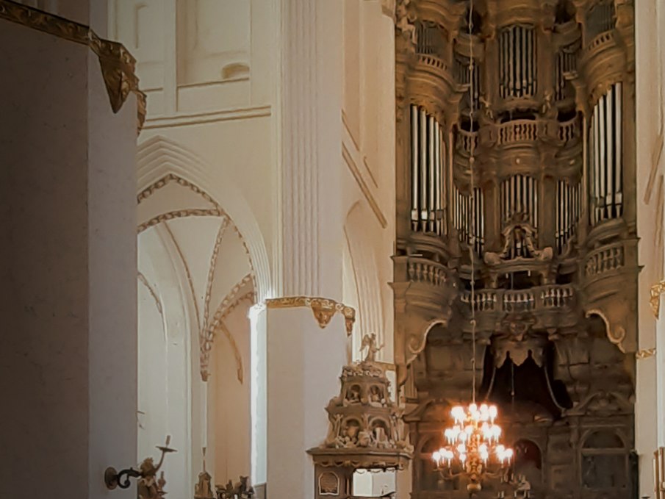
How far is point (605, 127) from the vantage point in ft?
60.8

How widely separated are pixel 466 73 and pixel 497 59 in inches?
21.7

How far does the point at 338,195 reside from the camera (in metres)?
14.8

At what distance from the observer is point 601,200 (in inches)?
725

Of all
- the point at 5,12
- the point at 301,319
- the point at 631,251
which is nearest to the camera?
the point at 5,12

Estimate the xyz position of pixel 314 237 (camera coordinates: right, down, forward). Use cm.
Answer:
(-19, -14, 1417)

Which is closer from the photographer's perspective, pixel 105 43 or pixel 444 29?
pixel 105 43

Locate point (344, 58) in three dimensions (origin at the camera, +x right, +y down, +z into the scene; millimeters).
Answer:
(150, -2394, 16259)

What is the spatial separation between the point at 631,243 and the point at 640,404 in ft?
7.61

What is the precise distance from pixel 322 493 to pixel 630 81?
7.84 metres

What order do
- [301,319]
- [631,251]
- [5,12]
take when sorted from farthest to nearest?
[631,251] → [301,319] → [5,12]

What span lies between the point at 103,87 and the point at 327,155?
7.69 metres

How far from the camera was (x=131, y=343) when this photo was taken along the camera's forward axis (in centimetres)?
692

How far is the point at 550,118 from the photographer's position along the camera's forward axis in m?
20.4

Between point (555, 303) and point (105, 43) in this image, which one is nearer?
point (105, 43)

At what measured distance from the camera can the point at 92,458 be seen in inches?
256

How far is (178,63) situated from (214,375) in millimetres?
5888

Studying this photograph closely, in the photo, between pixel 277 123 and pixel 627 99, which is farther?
pixel 627 99

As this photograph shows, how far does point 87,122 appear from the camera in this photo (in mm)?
6674

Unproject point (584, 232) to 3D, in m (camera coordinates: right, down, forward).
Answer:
(3.78, -0.25, 19.19)

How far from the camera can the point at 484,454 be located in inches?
644

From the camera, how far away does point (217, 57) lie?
15.1 m

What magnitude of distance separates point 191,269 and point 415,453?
15.7 ft
